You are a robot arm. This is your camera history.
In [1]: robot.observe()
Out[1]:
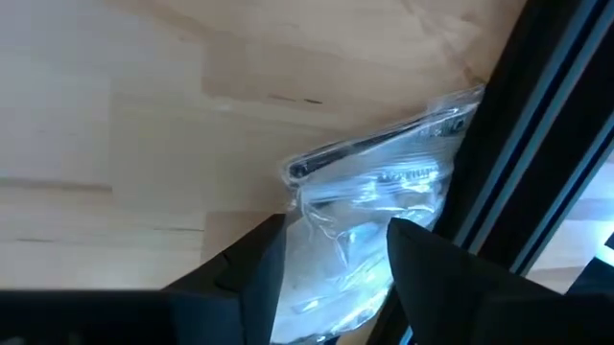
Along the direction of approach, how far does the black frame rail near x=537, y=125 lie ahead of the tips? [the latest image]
The approach depth from the fingertips to the black frame rail near x=537, y=125 is about 0.029 m.
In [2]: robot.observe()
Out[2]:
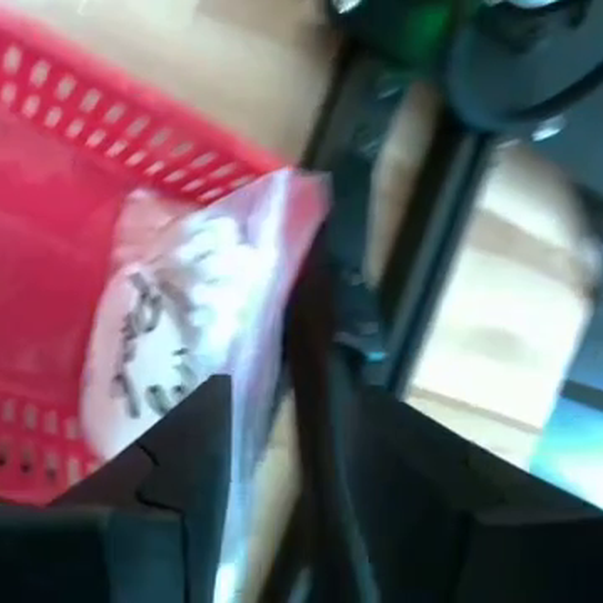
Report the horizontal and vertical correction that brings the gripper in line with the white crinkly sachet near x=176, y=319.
Centering the claw on the white crinkly sachet near x=176, y=319 means moving it 0.025 m left and 0.005 m up.
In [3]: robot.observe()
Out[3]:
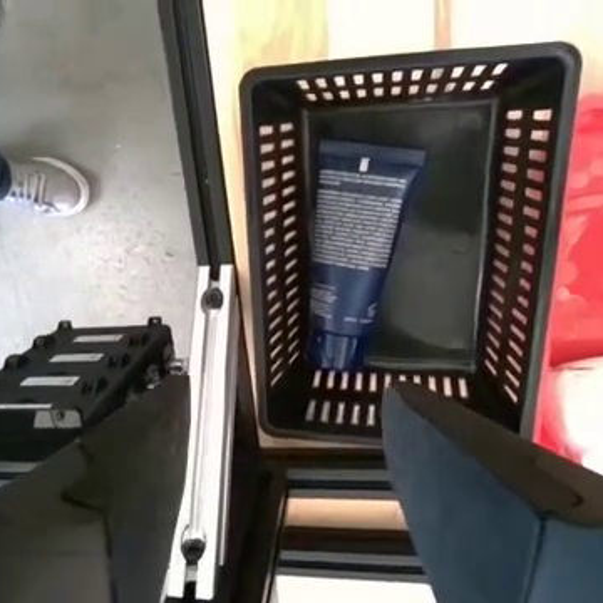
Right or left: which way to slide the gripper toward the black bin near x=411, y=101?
Relative to my fingers, the black bin near x=411, y=101 is on my right.
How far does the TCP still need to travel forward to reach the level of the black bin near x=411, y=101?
In the pointing direction, the distance still to close between the jaws and the black bin near x=411, y=101 is 0.150 m.
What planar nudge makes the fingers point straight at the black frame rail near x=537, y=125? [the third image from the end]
Along its own axes, the gripper should go toward the black frame rail near x=537, y=125 by 0.083 m right and 0.030 m up.
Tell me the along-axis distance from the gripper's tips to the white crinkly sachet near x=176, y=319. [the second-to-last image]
Ignoring sideways offset, the white crinkly sachet near x=176, y=319 is ahead of the fingertips along the gripper's axis by 0.029 m.
